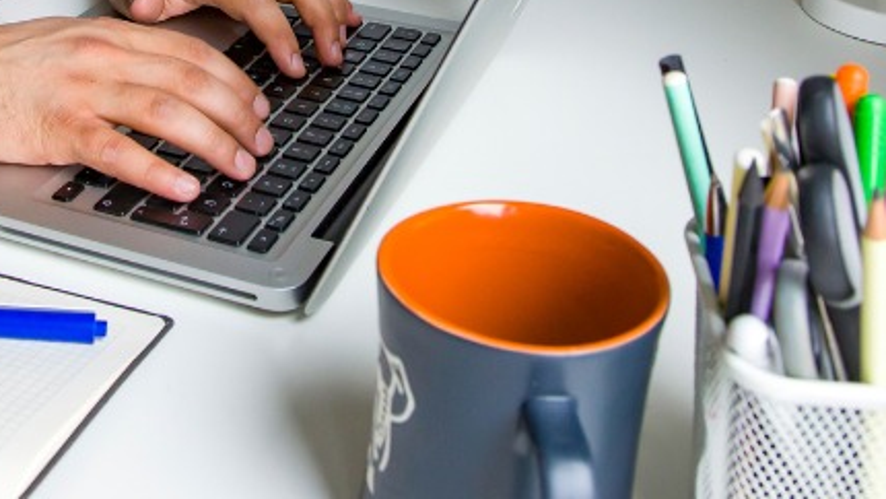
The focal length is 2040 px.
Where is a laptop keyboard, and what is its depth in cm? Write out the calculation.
Location: (295, 128)
Opposite edges: (143, 223), (439, 38)
Size in the image = √((439 − 143)² + (223 − 38)²) = 349 px
Real size ≈ 16.8 cm
Distance = focal length × real size ÷ size in the image = 2040 × 16.8 ÷ 349 = 98.2 cm
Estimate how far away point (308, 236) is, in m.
0.892
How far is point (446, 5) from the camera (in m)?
1.184
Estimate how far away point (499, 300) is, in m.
0.750
